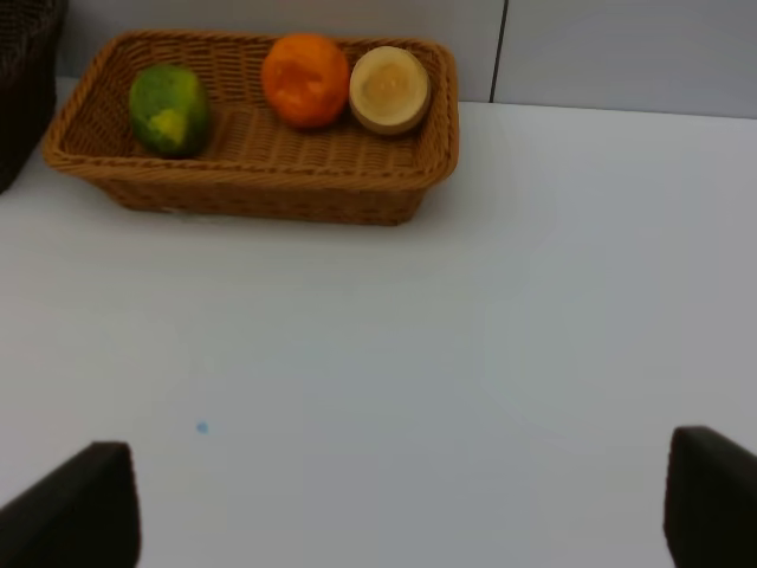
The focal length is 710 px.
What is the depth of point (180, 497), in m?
0.40
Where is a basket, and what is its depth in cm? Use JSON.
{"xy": [254, 184], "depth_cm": 48.6}
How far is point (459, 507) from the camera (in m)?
0.39
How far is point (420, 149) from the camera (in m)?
0.58
